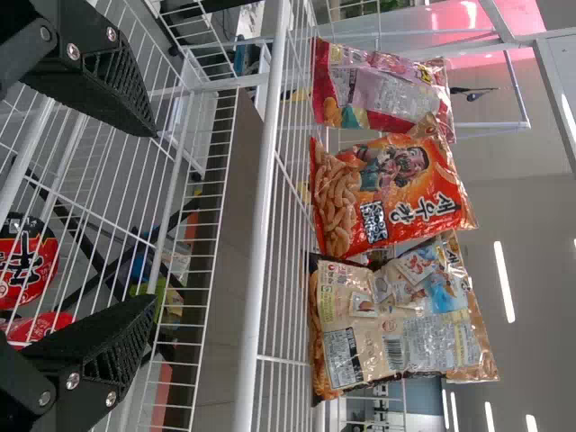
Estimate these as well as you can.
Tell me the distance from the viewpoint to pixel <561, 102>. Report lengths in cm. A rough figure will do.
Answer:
51 cm
